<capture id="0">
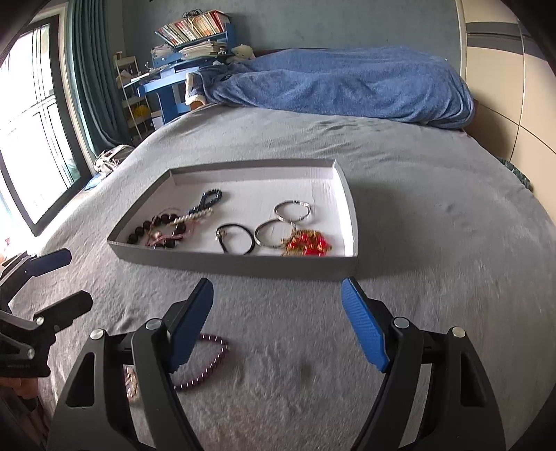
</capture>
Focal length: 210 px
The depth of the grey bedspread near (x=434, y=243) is 21.5 cm.
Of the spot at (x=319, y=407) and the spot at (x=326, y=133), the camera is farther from the spot at (x=326, y=133).
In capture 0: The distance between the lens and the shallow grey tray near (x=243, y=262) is 18.8 cm.
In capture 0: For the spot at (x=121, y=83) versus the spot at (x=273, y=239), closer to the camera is the spot at (x=273, y=239).
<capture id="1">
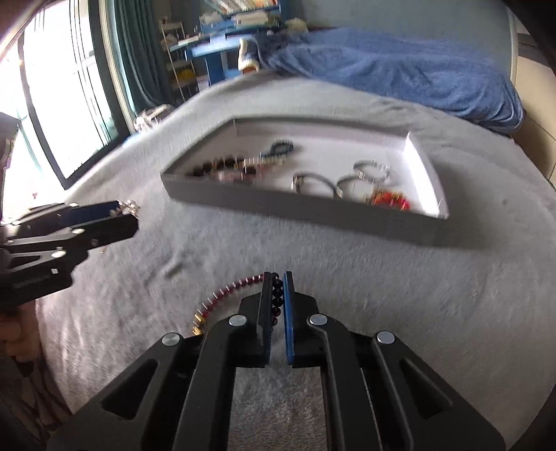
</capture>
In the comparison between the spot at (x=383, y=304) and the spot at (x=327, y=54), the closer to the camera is the spot at (x=383, y=304).
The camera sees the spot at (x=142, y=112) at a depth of 140.8 cm.
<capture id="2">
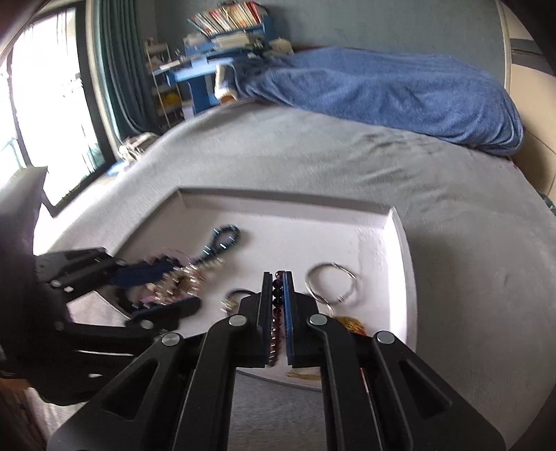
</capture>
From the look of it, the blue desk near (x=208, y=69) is 111.1 cm from the camera.
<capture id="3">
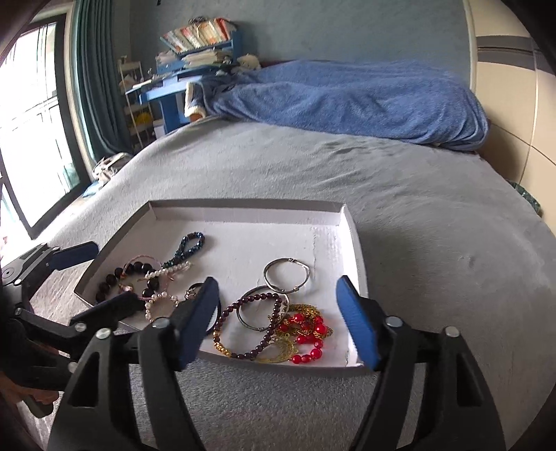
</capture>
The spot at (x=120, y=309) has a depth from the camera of 10.4 cm.
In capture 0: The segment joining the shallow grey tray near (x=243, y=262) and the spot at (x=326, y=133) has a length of 45.6 cm.
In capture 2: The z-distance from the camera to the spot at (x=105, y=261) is 13.2 cm.
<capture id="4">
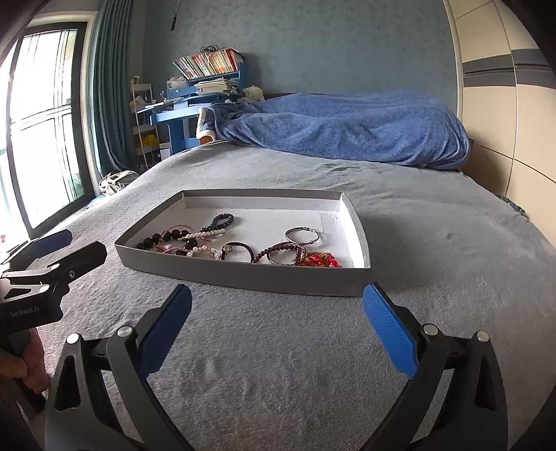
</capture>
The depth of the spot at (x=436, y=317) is 15.3 cm.
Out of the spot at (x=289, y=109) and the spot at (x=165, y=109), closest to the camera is the spot at (x=289, y=109).
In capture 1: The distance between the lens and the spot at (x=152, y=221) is 21.7 cm.
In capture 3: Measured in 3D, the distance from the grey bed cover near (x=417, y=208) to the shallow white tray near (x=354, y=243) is 20.0 cm.
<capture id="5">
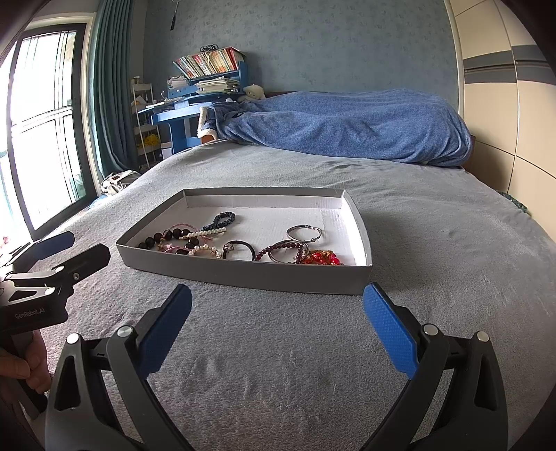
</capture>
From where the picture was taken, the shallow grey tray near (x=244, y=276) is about 19.6 cm away.
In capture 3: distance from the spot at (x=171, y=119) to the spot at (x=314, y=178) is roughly 179.4 cm
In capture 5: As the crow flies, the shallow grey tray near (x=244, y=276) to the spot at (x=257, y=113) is 105.6 cm.
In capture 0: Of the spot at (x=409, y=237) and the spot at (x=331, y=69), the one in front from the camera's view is the spot at (x=409, y=237).
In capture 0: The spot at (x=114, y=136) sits 144.1 cm from the camera.
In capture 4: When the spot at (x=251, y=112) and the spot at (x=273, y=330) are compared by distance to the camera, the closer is the spot at (x=273, y=330).
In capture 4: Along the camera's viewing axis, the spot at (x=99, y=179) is 145.8 cm out.
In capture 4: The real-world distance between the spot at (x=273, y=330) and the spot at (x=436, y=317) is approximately 16.1 cm.
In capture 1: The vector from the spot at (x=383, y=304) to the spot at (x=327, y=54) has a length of 103.8 cm.
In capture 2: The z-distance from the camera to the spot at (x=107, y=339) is 7.9 cm.
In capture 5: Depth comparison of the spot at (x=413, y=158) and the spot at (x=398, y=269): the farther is the spot at (x=413, y=158).
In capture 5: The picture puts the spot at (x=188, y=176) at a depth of 58.8 cm.
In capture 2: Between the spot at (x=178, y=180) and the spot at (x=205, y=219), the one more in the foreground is the spot at (x=205, y=219).
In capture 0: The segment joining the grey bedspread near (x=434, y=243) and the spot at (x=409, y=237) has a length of 3.7 cm.
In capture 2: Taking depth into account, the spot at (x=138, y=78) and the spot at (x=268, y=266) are 214.4 cm apart.
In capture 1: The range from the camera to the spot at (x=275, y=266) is 16.5 cm.
